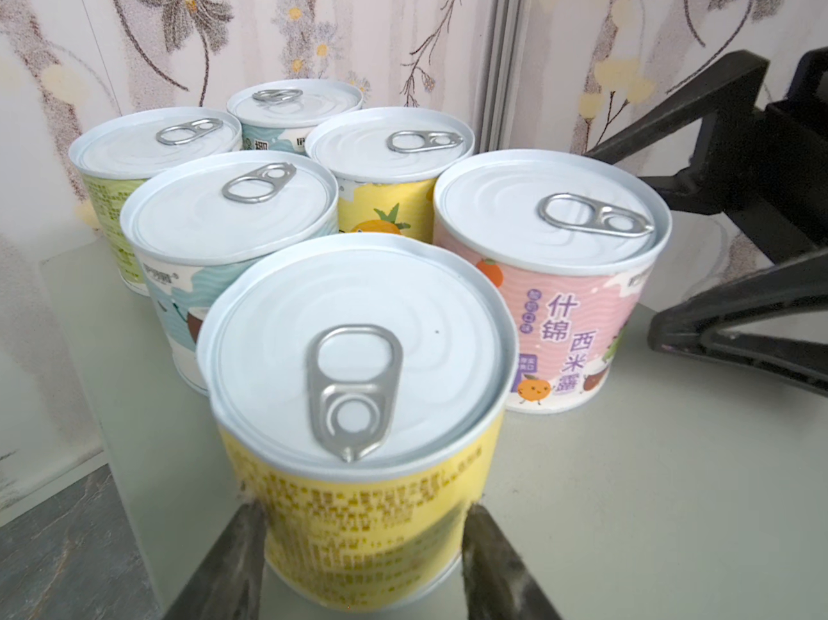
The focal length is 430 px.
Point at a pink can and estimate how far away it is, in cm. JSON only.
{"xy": [556, 222], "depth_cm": 13.6}
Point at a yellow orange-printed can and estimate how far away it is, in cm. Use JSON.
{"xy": [355, 369], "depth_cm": 9.2}
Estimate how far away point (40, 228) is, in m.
0.432
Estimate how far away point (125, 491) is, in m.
0.138
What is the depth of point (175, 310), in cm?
14.1
